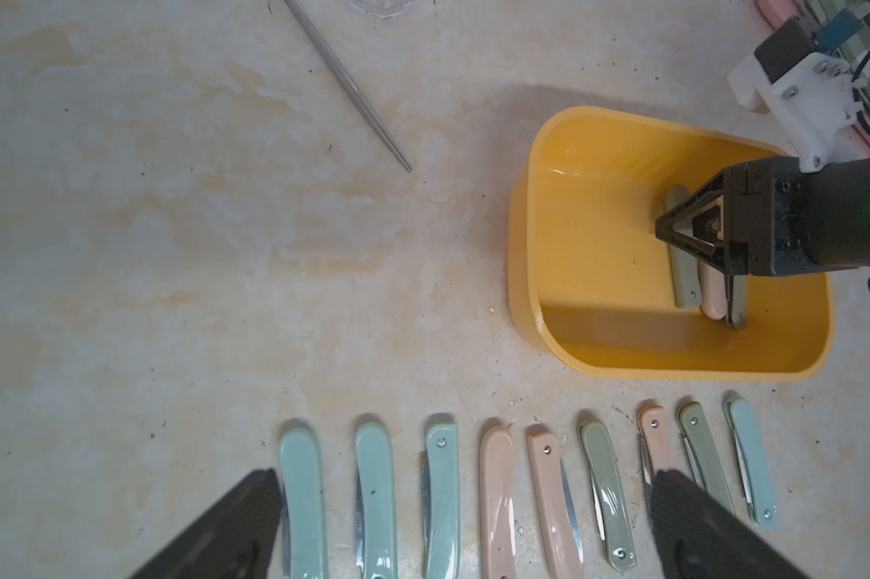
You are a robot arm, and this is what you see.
1. How far forward, along the gripper's axis, is the green knife at 686,283 from the tips of the jaws? Reply in plain English.
Only counting the approach direction, the green knife at 686,283 is forward of the fingertip plane by 210 mm.
2. Before grasping the green knife at 686,283, does the gripper need to go left?
no
